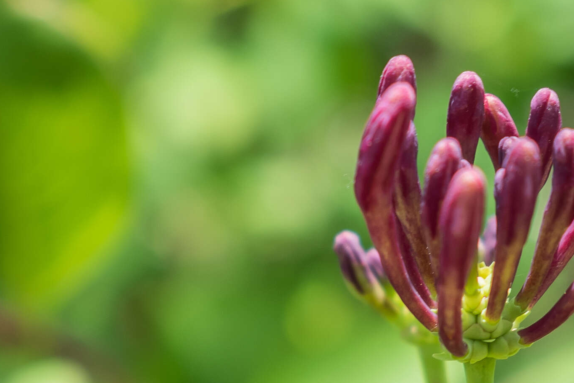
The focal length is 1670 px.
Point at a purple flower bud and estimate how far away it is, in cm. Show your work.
Position in the image: (383, 189)
Edges: (385, 91), (427, 328)
Size in pixels = √((427 - 385)² + (328 - 91)²) = 241 px
Actual size ≈ 2.6 cm
Distance from the camera = focal length × actual size / size in pixels = 1670 × 2.6 / 241 = 18.0 cm
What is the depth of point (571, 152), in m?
0.182
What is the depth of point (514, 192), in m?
0.177
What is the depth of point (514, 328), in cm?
18.9
